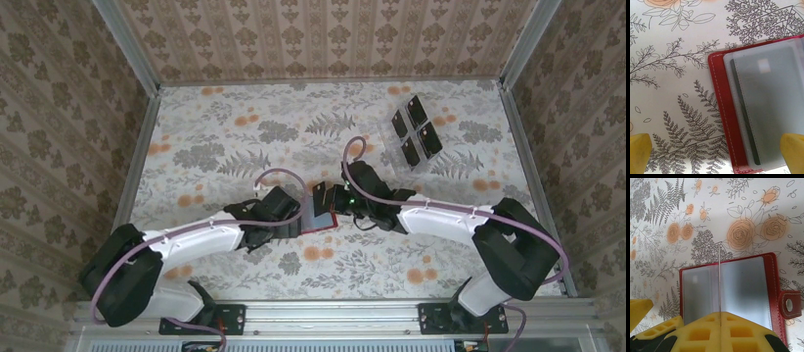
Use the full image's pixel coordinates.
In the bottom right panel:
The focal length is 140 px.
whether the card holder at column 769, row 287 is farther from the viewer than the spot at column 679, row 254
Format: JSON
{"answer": false}
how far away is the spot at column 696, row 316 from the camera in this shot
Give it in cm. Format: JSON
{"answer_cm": 21.0}
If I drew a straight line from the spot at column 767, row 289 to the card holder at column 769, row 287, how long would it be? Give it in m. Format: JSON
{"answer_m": 0.003}
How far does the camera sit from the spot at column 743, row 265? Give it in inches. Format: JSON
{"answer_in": 6.8}
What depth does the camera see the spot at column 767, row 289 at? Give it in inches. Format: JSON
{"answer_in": 6.0}
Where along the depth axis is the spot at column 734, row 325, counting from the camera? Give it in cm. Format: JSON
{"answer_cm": 7.2}
